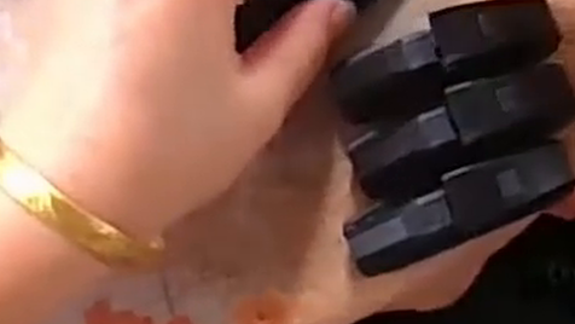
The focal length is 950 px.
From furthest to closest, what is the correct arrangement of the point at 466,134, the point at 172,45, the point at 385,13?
the point at 385,13 > the point at 466,134 > the point at 172,45

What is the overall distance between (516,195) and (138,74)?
0.116 meters

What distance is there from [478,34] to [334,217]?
2.90 inches

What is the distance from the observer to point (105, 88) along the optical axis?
0.256 metres

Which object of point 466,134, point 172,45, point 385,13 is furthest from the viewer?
point 385,13

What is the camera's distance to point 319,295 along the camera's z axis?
30.3cm

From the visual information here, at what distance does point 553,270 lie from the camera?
3.216 feet

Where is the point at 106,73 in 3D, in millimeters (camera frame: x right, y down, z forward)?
(-46, -23, 257)

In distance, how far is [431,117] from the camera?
0.951 ft

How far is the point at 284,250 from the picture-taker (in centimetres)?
30.8

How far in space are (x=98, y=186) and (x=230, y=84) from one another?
0.044 meters

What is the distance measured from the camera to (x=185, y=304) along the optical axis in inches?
12.11

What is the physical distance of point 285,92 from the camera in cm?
28.3

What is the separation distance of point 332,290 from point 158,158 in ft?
0.261

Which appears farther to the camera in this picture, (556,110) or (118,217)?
(556,110)

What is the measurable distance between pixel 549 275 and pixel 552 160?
73.0 centimetres

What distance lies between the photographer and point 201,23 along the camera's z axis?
256 millimetres

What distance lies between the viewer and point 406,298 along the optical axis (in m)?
0.306

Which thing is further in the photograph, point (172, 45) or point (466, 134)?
point (466, 134)

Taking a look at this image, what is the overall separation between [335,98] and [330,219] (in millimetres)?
39

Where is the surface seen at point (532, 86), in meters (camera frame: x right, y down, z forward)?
(0.076, -0.024, 0.292)

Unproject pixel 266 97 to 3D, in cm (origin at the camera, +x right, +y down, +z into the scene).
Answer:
(-0.6, -1.8, 27.6)

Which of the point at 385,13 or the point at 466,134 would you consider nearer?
the point at 466,134
